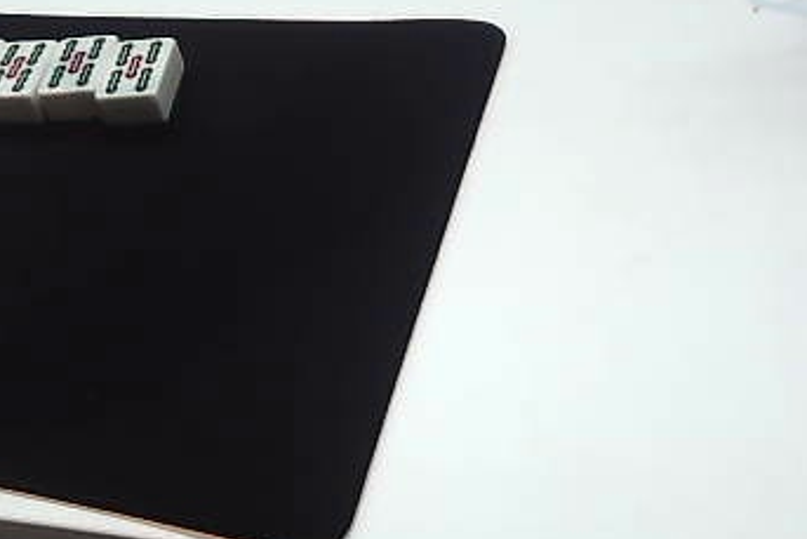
Say the depth of the white mahjong tile at (139, 92).
Approx. 20.2 inches.
Not the length, the width: how wide is the white mahjong tile at (139, 92)?
Approx. 1.4 inches.
